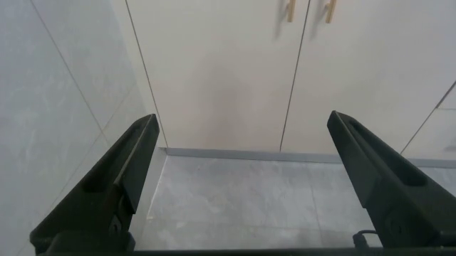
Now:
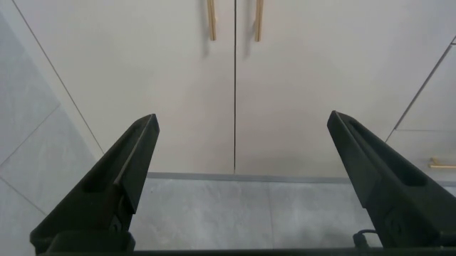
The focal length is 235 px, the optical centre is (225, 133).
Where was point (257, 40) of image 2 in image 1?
[328, 21]
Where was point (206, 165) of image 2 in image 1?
[256, 142]
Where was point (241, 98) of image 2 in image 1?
[302, 76]
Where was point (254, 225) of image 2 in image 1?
[297, 199]
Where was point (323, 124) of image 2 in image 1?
[371, 103]
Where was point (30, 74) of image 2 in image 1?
[120, 49]
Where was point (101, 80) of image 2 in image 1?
[179, 56]
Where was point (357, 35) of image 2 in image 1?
[415, 19]
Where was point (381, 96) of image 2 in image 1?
[428, 76]
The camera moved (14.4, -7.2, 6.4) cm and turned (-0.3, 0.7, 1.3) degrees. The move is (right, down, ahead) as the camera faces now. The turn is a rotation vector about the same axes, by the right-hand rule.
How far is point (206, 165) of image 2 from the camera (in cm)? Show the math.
Same point in image 1: (256, 142)
Lens distortion: small
Without the rotation = (256, 142) rotated by (0.3, -0.7, -1.3) degrees = (253, 140)
Parallax in x = 253 - 206 = 47 px
Pixels from centre = 253 - 225 = 28 px
Depth = (focal length × move right - pixels from centre × move ahead) / parallax = (235 × 14.4 - 28 × 6.4) / 47 = (3384 - 179.2) / 47 = 3204.8 / 47 = 68.2 cm
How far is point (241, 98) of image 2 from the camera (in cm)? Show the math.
Same point in image 1: (302, 76)
Lens distortion: small
Without the rotation = (302, 76) rotated by (0.3, -0.7, -1.3) degrees = (298, 73)
Parallax in x = 298 - 241 = 57 px
Pixels from centre = 298 - 225 = 73 px
Depth = (focal length × move right - pixels from centre × move ahead) / parallax = (235 × 14.4 - 73 × 6.4) / 57 = (3384 - 467.2) / 57 = 2916.8 / 57 = 51.2 cm
